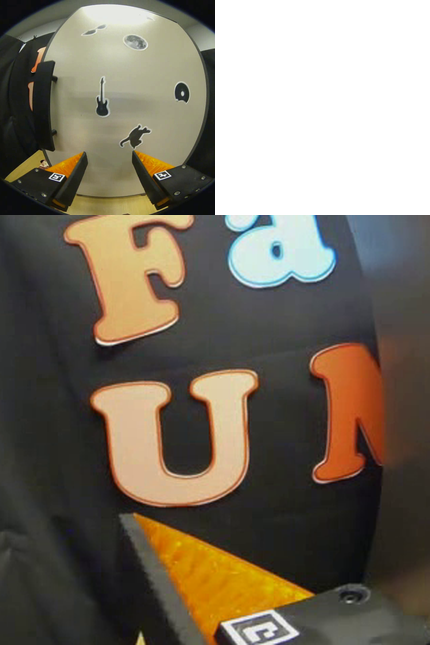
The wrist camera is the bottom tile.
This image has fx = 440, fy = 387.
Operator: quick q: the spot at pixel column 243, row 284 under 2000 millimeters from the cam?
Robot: Yes.
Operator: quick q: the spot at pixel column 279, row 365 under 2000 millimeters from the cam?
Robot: Yes.
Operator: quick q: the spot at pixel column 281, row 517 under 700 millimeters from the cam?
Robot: No.
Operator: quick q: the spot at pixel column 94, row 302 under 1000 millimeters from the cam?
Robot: Yes.
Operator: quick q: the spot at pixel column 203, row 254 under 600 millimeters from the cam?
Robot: No.
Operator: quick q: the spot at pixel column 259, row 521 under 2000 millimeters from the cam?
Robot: Yes.
